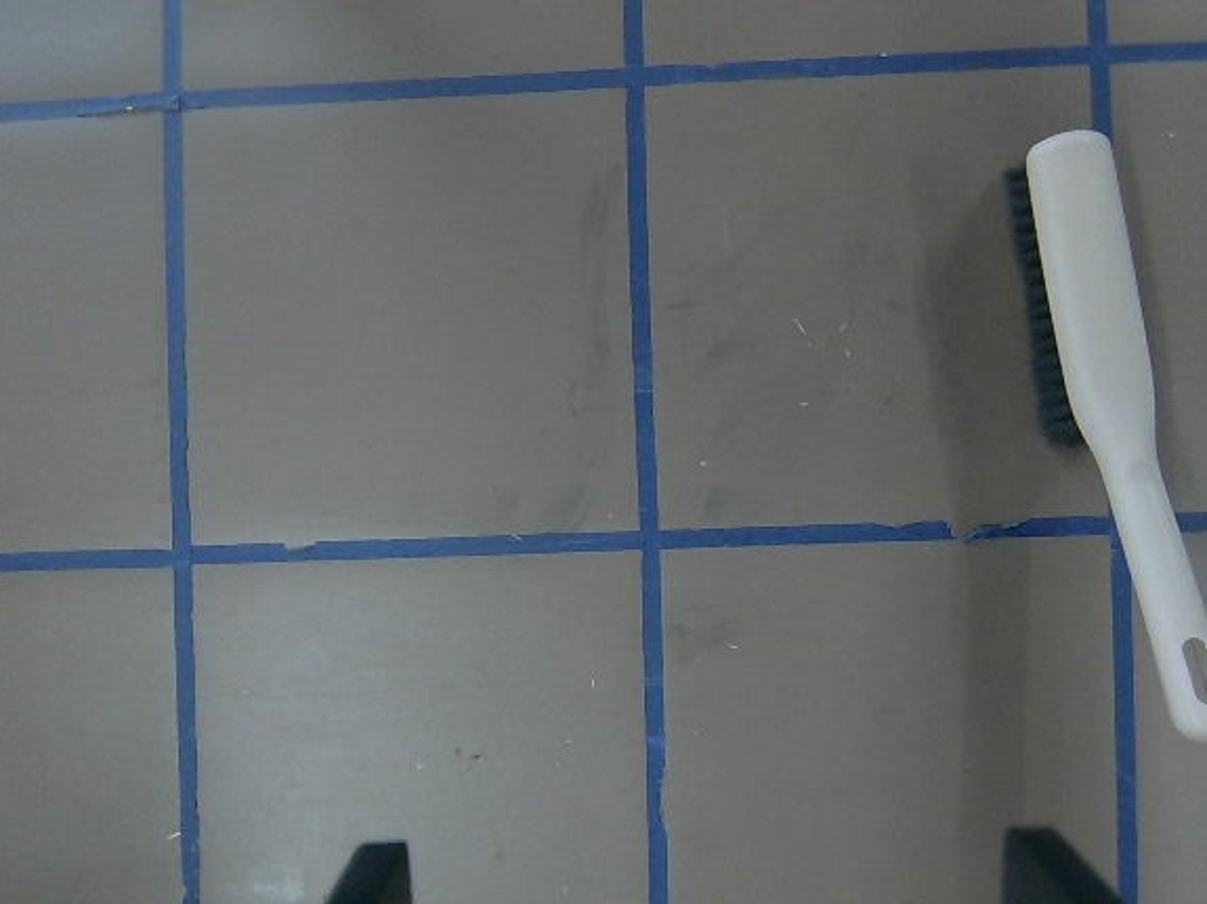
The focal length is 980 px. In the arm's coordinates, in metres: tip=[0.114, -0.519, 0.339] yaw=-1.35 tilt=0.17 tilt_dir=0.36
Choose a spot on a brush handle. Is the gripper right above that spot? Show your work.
Brush handle: pixel (1199, 701)
Going straight down, the gripper lands at: (675, 662)
Gap right in the picture ≈ 0.215 m
Gap up in the picture ≈ -0.012 m
Picture right, in the arm's axes = (cos(yaw), sin(yaw)) = (cos(-1.35), sin(-1.35)) = (0.219, -0.976)
Picture up, in the arm's axes = (-sin(yaw), cos(yaw)) = (0.976, 0.219)
Move = gap right × picture right + gap up × picture up = 0.215 × (0.219, -0.976) + (-0.012) × (0.976, 0.219) = (0.035, -0.212) m
New position = tip + move = (0.114, -0.519) + (0.035, -0.212) = (0.149, -0.731) m
Length of the move = √(0.035² + (-0.212)²) = 0.215 m
Lined up (within 0.02 m)? 0.215 ≥ 0.02, so no
